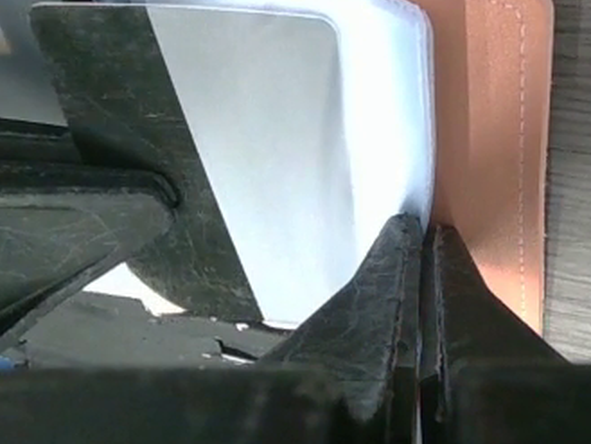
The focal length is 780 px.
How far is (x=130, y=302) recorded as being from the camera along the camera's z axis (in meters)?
0.24

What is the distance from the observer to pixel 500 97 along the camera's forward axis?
0.402 ft

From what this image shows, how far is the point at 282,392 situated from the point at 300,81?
0.355 feet

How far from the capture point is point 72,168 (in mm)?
159

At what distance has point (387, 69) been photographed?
0.13 metres

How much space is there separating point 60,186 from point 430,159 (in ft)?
0.23

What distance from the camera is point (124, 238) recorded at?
0.540 feet

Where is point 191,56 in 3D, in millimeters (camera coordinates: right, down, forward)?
(-18, -30, 144)

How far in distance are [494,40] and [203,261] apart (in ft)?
0.31

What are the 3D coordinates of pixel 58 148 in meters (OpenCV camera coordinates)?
(-0.046, -0.015, 0.166)

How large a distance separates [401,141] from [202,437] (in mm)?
107

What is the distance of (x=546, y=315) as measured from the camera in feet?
0.51

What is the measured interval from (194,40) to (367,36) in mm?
33

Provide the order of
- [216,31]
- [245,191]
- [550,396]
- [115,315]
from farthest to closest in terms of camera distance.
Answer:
[115,315] → [245,191] → [216,31] → [550,396]

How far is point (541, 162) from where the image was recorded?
5.00 inches

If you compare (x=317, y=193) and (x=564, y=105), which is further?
(x=317, y=193)

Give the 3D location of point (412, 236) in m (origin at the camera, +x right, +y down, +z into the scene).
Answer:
(0.020, 0.002, 0.134)

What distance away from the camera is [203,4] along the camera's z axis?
0.452ft

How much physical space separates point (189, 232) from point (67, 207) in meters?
0.03

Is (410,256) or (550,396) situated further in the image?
(410,256)

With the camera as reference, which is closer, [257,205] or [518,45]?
[518,45]

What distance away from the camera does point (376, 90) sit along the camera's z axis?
5.22 inches

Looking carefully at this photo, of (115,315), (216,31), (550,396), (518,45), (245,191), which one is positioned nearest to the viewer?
(550,396)
